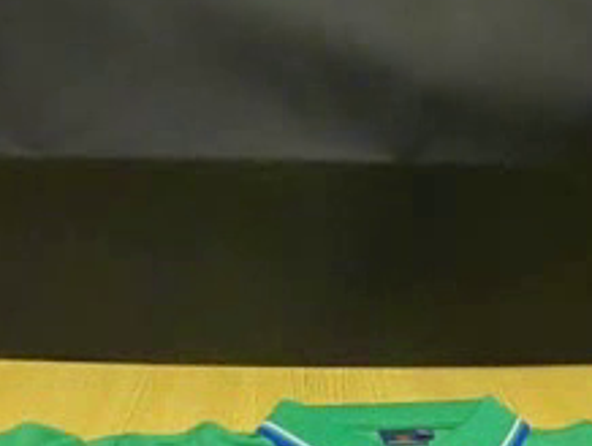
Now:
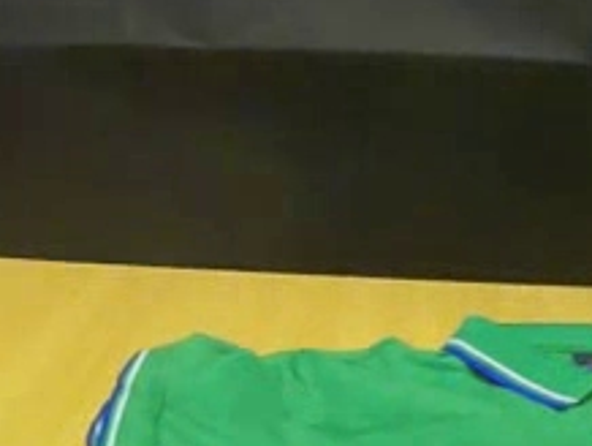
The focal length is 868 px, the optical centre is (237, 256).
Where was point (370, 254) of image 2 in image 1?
[197, 343]
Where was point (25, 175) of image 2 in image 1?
out of view
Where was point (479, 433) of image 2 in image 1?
out of view
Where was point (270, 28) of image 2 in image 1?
[99, 135]
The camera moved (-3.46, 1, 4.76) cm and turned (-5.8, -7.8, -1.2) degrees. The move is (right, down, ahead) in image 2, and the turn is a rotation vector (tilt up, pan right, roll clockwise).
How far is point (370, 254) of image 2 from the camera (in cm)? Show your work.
Same point in image 1: (197, 343)
Lens distortion: too large to triangulate
Estimated depth: about 58.8 cm
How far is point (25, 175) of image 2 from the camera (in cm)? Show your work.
Same point in image 1: out of view, so can't triangulate
Estimated depth: about 61.9 cm
